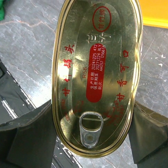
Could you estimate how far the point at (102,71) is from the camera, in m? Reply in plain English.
The range from the camera to the point at (102,71) is 0.111 metres.

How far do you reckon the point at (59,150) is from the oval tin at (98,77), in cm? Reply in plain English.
Straight-line distance, the point at (59,150) to the oval tin at (98,77): 34.8 centimetres.

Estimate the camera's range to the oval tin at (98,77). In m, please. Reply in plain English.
The oval tin at (98,77) appears at a camera distance of 0.111 metres.

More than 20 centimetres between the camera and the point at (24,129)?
No

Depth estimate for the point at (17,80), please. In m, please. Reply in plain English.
Looking through the camera, the point at (17,80) is about 0.420 metres away.

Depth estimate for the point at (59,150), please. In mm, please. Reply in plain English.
From where the picture was taken, the point at (59,150) is about 389 millimetres away.

